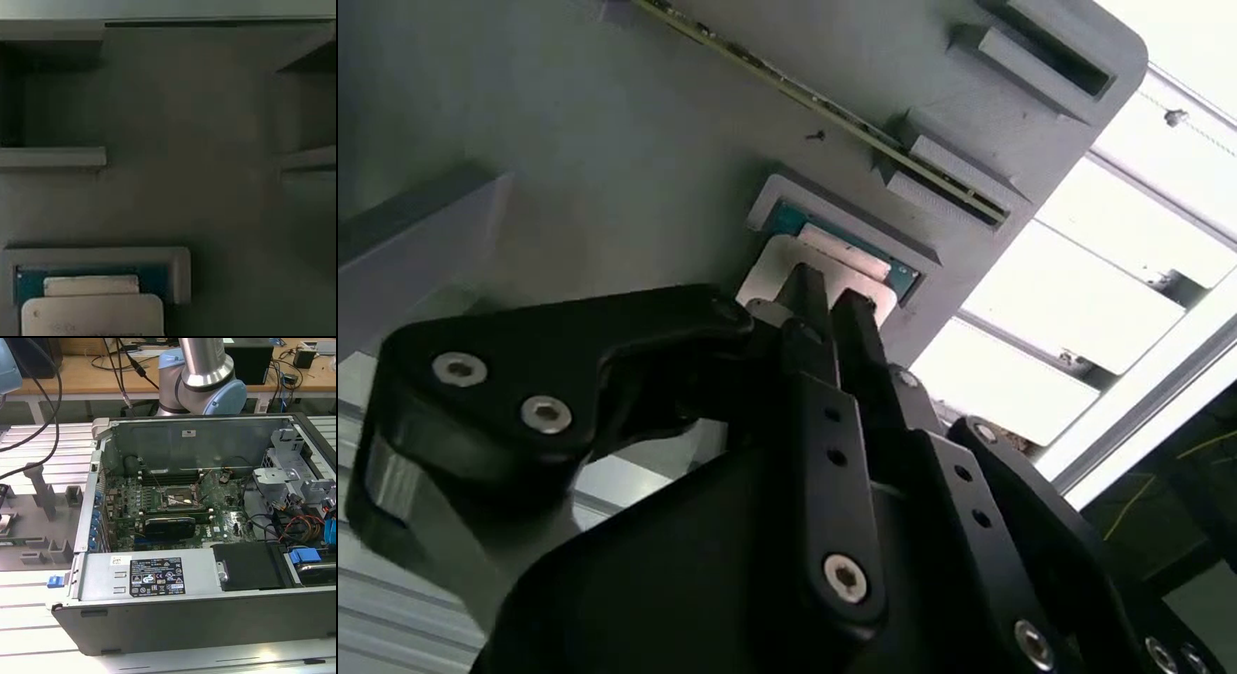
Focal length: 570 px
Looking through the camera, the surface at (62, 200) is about 18 centimeters away.
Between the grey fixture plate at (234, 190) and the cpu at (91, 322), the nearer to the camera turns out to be the cpu.
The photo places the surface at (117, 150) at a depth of 19 centimeters.
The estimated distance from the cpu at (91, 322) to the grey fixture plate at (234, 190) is 6 centimeters.
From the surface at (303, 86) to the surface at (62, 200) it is 9 centimeters.
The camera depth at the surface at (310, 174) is 20 centimeters.
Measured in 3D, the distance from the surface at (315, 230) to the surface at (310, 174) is 2 centimeters.
